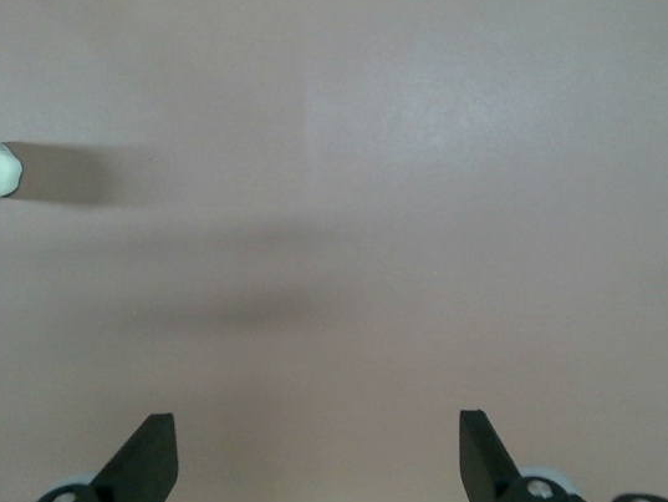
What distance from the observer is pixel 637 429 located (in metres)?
0.666

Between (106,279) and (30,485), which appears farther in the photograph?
(30,485)

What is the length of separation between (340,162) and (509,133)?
218 millimetres

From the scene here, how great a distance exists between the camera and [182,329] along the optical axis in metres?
0.670

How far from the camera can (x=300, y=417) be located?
68.7cm

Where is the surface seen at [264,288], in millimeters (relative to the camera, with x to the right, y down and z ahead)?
(-93, 50, 654)

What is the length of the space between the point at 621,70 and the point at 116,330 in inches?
29.34

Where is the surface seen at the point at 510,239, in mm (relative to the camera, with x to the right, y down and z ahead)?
(233, -15, 625)

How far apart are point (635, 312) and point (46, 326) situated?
80.8 cm

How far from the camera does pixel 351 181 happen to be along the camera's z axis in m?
0.621

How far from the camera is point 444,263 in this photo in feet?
2.084

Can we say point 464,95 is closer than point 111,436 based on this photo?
Yes

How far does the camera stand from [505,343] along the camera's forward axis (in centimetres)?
65.1

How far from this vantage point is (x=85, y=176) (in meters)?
0.636

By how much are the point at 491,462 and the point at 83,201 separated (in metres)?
0.653

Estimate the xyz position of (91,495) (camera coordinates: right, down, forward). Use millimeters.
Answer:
(-55, 55, 111)

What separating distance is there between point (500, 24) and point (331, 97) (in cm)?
22.6

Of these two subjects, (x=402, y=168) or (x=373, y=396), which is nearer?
(x=402, y=168)

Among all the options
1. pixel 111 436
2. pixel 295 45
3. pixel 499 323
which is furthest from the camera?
pixel 111 436

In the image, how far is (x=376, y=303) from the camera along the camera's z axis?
25.59 inches

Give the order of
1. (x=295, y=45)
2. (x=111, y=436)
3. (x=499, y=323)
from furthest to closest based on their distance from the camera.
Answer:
(x=111, y=436) → (x=499, y=323) → (x=295, y=45)

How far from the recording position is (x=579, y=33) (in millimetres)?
574

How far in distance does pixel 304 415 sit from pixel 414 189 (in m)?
0.351
